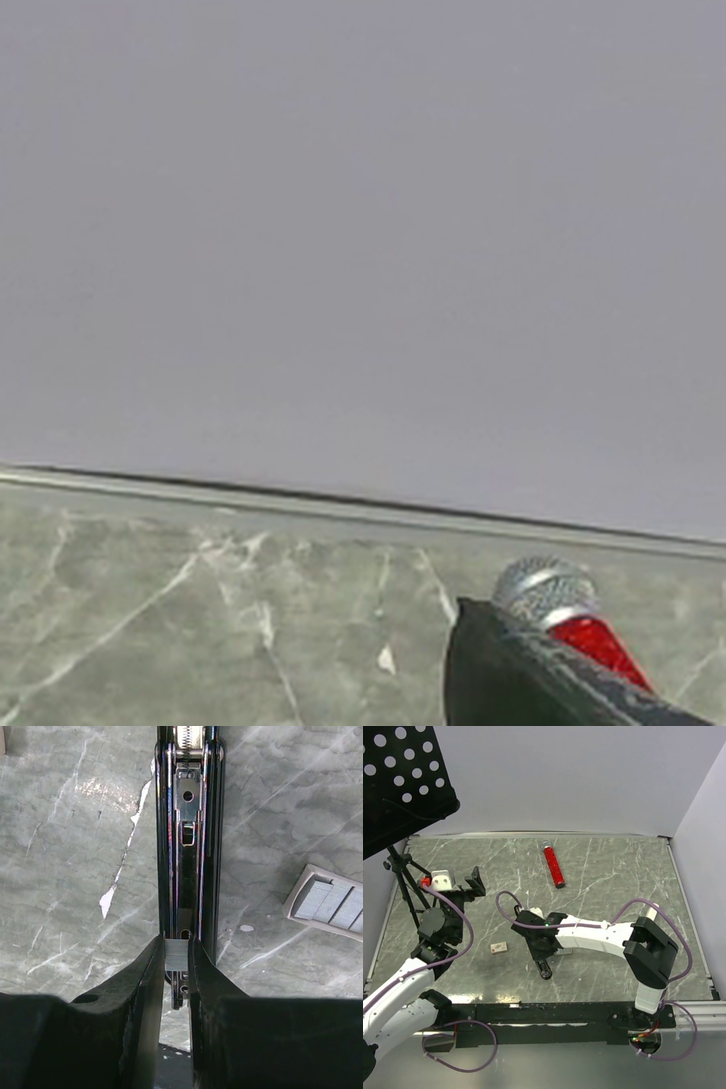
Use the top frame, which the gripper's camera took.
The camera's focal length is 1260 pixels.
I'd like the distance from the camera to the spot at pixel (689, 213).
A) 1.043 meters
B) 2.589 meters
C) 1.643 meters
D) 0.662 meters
D)
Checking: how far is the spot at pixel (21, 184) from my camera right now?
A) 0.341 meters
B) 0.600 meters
B)
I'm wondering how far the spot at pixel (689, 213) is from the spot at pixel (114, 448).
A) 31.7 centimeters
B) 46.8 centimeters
A)
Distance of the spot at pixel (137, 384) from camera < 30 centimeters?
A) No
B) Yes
A)
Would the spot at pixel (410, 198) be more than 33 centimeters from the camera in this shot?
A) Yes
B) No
A)
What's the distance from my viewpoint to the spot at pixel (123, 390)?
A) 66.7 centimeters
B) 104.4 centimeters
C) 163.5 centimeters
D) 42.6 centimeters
A)
